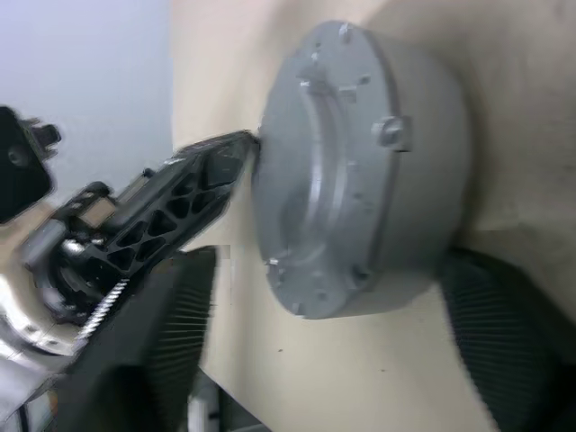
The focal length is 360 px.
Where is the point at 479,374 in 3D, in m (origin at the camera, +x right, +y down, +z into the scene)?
(0.042, 0.034, 0.075)

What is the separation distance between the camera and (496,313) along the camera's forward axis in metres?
0.069

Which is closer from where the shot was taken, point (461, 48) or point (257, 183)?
point (461, 48)

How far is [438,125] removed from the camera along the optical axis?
0.076 metres

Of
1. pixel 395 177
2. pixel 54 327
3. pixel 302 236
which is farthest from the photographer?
pixel 54 327

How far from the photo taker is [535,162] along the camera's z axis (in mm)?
77

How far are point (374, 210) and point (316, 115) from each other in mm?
32

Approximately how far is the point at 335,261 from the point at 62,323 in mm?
123

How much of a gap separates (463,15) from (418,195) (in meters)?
0.052

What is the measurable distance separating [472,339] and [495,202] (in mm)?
33

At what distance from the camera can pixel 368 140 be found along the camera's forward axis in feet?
0.248

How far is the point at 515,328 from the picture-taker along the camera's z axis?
0.216 ft

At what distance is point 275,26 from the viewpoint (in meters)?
0.193

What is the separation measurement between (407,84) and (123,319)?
73mm

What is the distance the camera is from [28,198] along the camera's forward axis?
0.145 metres

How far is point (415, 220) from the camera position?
0.250 feet

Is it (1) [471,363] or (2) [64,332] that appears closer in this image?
(1) [471,363]

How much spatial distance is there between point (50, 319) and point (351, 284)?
130mm

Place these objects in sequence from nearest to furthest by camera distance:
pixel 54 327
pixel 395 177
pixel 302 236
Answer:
pixel 395 177 → pixel 302 236 → pixel 54 327

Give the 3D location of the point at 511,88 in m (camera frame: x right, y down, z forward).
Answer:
(0.052, -0.029, 0.080)

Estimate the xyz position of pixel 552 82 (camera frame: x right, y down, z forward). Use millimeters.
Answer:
(57, -28, 74)

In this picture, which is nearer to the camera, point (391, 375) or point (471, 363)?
point (471, 363)

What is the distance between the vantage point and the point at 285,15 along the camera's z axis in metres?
0.183
